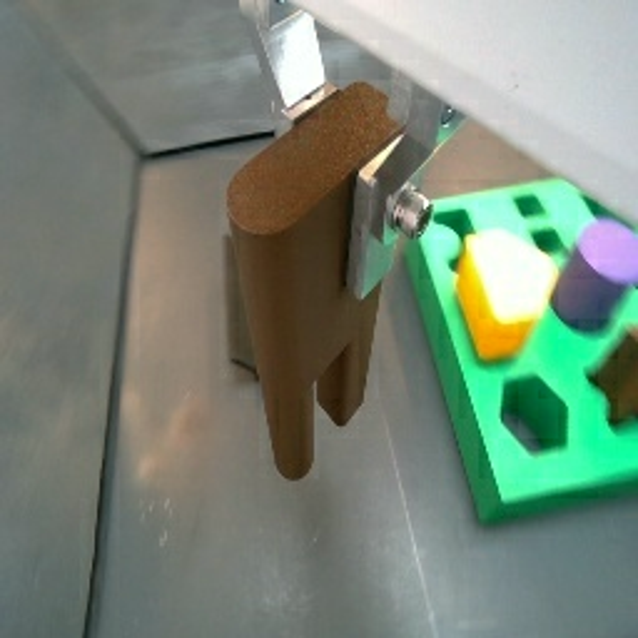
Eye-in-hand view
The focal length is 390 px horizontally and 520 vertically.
The yellow block — how wide is it in reality? Approximately 0.068 meters
Estimate the distance between the camera and the yellow block. Approximately 0.285 meters
Can you tell how far the green board is from the camera? Approximately 0.332 meters
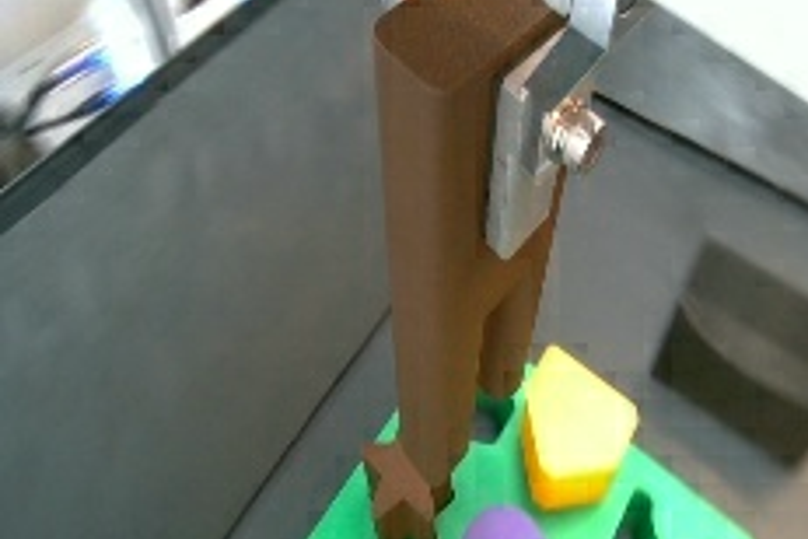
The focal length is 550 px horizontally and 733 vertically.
Estimate the distance between the camera and the yellow block. Approximately 0.325 meters
